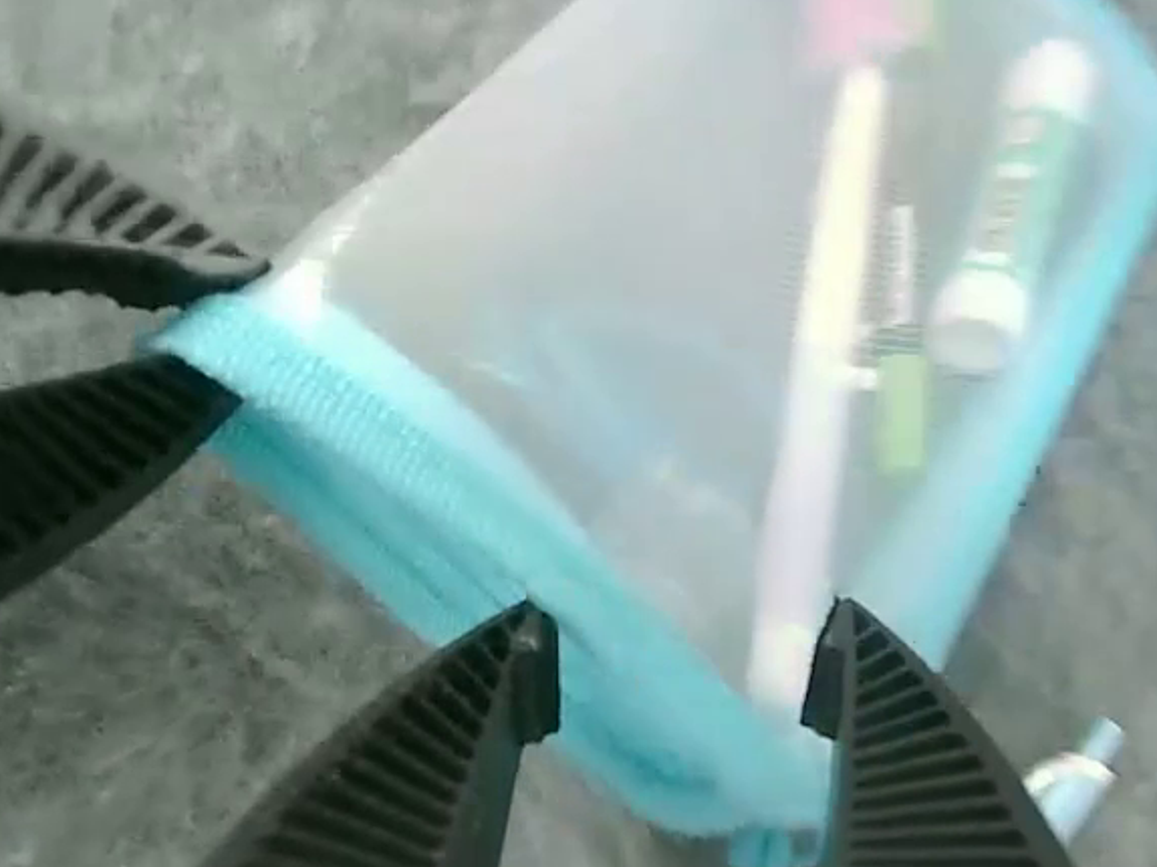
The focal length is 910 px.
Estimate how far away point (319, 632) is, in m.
0.176
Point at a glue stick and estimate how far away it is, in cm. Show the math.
Location: (982, 309)
Edge pixels: (983, 196), (1058, 220)
Apparent size = sqrt((1058 - 983)**2 + (220 - 196)**2) = 79 px
Actual size ~ 2.0 cm
Distance from the camera = focal length * actual size / apparent size = 910 * 2.0 / 79 = 23.0 cm
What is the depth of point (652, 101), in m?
0.202
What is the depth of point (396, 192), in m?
0.183
